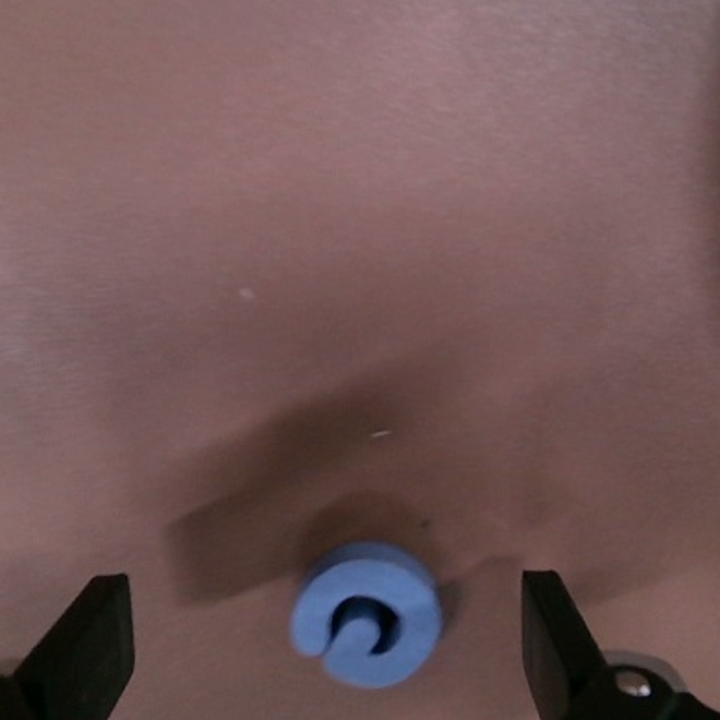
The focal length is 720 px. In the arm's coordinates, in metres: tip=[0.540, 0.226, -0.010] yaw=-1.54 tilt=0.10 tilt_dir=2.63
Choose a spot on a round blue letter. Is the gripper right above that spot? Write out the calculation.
Round blue letter: at (362, 613)
Where the gripper would land: (326, 589)
Offset right in the picture: about 0.009 m
Offset up in the picture: about 0.000 m
Picture right, in the arm's axes = (cos(yaw), sin(yaw)) = (cos(-1.54), sin(-1.54)) = (0.031, -1.000)
Picture up, in the arm's axes = (-sin(yaw), cos(yaw)) = (1.000, 0.031)
Move = offset right * picture right + offset up * picture up = 0.009 * (0.031, -1.000) + 0.000 * (1.000, 0.031) = (0.000, -0.009) m
Goal = tip + move = (0.540, 0.226) + (0.000, -0.009) = (0.540, 0.217) m
Length of the move = sqrt(0.000^2 + (-0.009)^2) = 0.009 m
Lined up (within 0.02 m)? 0.009 < 0.02, so yes
